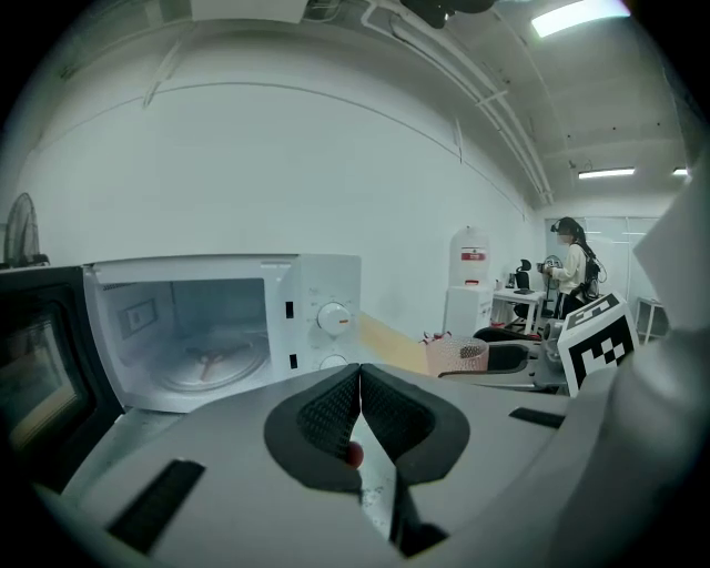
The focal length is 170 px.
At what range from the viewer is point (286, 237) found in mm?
777

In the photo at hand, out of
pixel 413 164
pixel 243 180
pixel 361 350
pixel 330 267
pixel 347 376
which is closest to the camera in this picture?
pixel 347 376

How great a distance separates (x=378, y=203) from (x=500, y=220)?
6.702 ft

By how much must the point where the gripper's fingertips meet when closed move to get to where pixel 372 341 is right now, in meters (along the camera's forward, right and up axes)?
(0.409, 0.044, -0.133)

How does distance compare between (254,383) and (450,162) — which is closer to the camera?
(254,383)

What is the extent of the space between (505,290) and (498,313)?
12.32 inches

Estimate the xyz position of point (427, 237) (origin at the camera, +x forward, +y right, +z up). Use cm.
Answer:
(116.9, 53.3, 33.7)

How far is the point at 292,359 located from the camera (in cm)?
21.8

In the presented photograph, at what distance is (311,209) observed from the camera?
0.81m

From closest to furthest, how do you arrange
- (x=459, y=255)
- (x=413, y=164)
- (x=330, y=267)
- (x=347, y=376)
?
(x=347, y=376), (x=330, y=267), (x=413, y=164), (x=459, y=255)

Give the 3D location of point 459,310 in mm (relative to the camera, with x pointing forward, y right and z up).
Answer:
(1182, 812, -212)

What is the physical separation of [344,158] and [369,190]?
0.25 meters

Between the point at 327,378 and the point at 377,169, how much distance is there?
46.46 inches

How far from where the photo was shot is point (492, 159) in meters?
1.72

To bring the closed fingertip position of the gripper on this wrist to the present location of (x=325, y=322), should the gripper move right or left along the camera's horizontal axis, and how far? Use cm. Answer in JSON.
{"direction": "left", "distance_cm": 4.3}

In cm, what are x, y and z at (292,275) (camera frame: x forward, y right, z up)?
(20.4, -8.1, 0.9)

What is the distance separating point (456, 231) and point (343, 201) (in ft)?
3.48

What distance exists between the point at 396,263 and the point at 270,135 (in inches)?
41.46

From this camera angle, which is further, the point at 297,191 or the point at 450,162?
the point at 450,162

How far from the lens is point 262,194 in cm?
69.9

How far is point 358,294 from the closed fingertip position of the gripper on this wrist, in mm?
117

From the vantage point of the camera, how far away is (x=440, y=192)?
1212 millimetres

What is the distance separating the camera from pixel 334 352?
0.21m

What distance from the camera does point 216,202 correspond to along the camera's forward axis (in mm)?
609

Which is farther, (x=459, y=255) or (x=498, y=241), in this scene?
(x=498, y=241)

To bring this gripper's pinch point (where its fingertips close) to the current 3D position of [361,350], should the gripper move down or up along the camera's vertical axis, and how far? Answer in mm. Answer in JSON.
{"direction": "down", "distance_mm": 136}

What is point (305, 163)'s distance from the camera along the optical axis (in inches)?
30.15
